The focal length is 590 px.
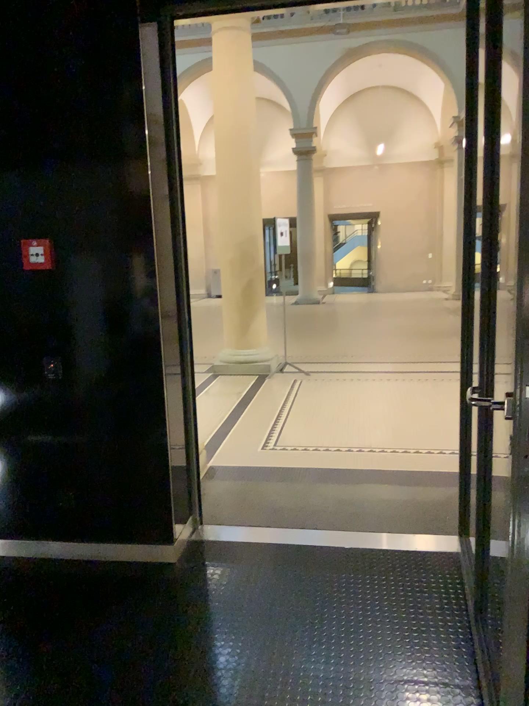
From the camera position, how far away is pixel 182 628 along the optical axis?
7.57 feet

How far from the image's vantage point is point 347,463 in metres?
3.91

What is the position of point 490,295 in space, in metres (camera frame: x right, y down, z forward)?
(0.76, -0.17, 1.96)

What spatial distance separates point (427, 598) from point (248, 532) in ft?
3.14

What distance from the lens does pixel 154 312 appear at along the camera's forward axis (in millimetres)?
2604

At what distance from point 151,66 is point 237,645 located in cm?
233

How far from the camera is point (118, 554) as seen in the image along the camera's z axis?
2789 mm

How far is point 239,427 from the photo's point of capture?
4.72m

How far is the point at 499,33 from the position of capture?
1690 mm

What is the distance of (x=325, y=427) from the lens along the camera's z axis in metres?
4.64

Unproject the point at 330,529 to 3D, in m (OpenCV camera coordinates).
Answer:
(0.34, 0.94, 2.99)

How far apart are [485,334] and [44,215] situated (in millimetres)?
1911

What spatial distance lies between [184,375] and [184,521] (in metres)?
0.76

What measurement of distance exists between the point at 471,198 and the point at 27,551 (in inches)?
98.7

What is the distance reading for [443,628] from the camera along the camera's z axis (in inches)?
87.8

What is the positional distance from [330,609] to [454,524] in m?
0.96

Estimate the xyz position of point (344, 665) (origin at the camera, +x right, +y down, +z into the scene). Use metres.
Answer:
(0.29, 1.14, 2.09)

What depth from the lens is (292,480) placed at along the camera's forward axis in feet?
12.1
